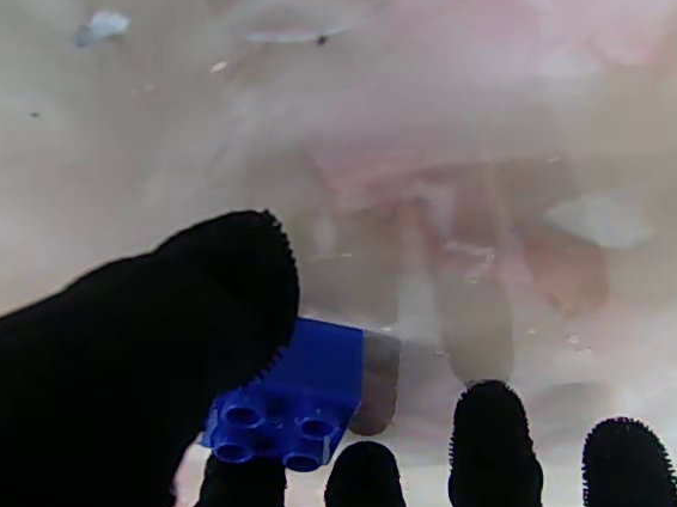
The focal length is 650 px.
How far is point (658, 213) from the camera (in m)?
0.131
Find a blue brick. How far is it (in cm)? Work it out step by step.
Pixel: (288, 397)
Edge pixels: (273, 459), (303, 317)
Span in pixels = sqrt((303 - 273)**2 + (459 - 317)**2) = 145 px
Physical span ~ 3.5 cm
Distance from the camera = focal length * physical span / span in pixels = 650 * 3.5 / 145 = 15.7 cm
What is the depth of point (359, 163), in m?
0.123
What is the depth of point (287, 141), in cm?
11.9
